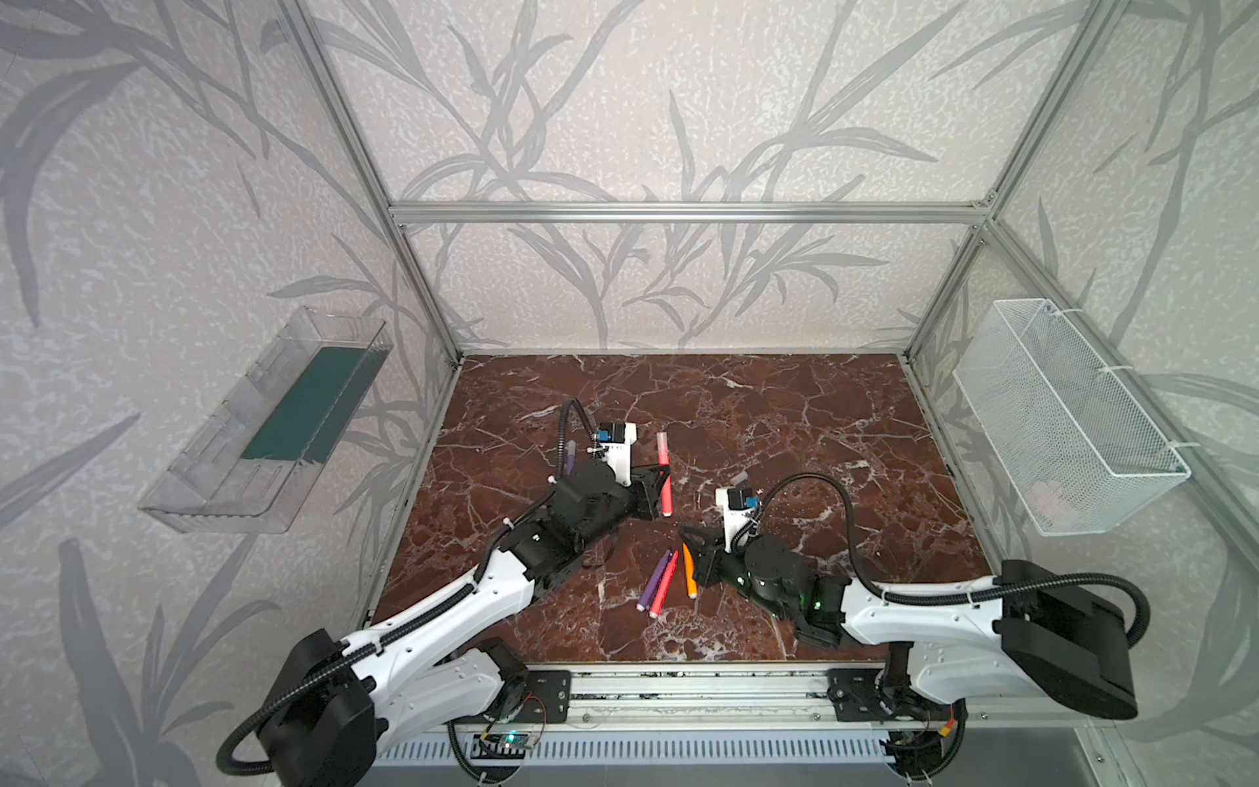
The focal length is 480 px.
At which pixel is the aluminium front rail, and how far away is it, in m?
(602, 697), 0.765 m
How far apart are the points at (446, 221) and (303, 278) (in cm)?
31.4
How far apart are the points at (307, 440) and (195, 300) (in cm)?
21.2
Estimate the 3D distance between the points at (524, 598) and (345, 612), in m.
0.544
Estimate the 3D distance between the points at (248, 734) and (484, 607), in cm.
19.3
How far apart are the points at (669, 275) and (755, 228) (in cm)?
21.7
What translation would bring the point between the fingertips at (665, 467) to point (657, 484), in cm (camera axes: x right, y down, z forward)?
-1.2, 2.1, -2.8
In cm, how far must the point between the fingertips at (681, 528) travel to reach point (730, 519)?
10.9
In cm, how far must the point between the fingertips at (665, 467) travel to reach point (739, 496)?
13.8
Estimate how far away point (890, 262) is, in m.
1.089
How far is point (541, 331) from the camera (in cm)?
122.6
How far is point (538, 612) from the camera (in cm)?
84.0
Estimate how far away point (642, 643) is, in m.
0.809
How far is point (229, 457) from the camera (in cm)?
63.9
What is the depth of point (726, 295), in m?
1.157
